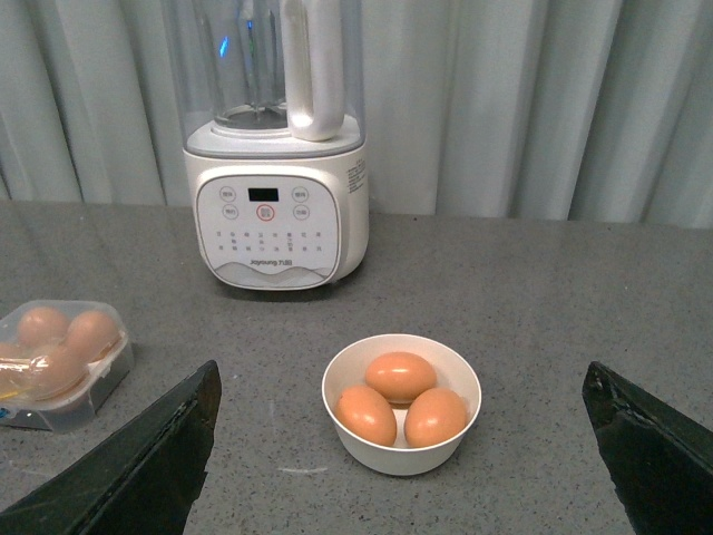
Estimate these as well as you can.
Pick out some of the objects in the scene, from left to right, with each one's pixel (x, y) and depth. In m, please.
- brown egg: [7, 350]; 0.363 m
- brown egg: [38, 327]; 0.387 m
- brown egg: [51, 370]; 0.346 m
- clear plastic egg container: [60, 361]; 0.352 m
- brown egg: [90, 334]; 0.384 m
- white blender: [193, 68]; 0.456 m
- white bowl: [348, 368]; 0.365 m
- brown egg: [361, 409]; 0.322 m
- brown egg: [400, 377]; 0.352 m
- brown egg: [438, 415]; 0.313 m
- white curtain: [548, 109]; 0.668 m

